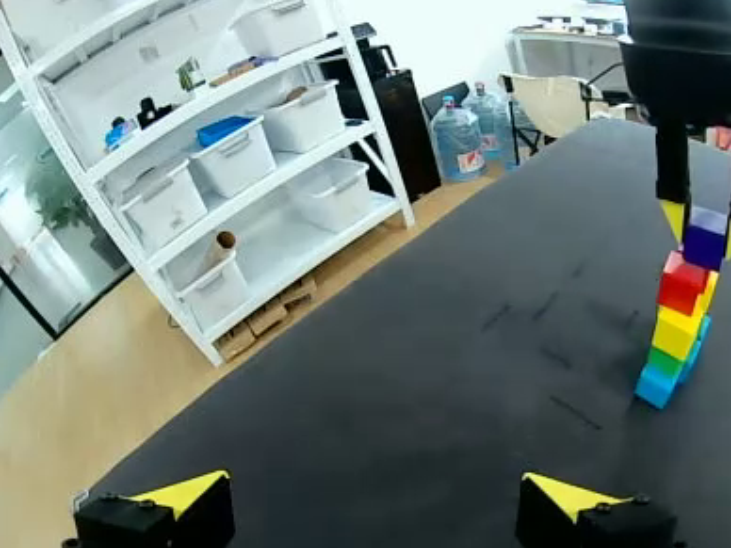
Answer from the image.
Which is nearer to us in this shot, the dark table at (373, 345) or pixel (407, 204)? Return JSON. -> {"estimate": "dark table at (373, 345)"}
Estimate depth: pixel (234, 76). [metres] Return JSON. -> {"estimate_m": 1.32}
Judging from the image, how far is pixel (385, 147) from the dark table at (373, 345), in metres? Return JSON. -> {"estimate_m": 1.47}
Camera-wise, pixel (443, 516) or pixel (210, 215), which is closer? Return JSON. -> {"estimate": "pixel (443, 516)"}
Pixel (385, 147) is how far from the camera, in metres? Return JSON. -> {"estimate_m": 1.73}
